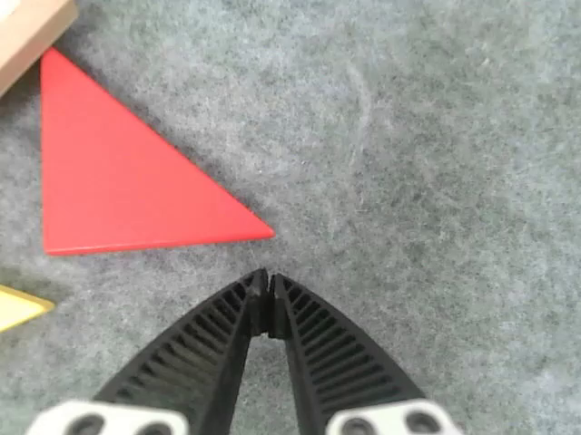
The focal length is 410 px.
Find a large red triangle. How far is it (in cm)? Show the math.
Location: (119, 181)
Opposite edges: (67, 254), (163, 139)
Span in the image = √((163 − 67)² + (254 − 139)²) = 150 px
Real span ≈ 4.4 cm
Distance from the camera = focal length × real span ÷ span in the image = 410 × 4.4 ÷ 150 = 12.0 cm
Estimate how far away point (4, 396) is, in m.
0.12
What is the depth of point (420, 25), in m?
0.15
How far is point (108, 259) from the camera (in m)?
0.13
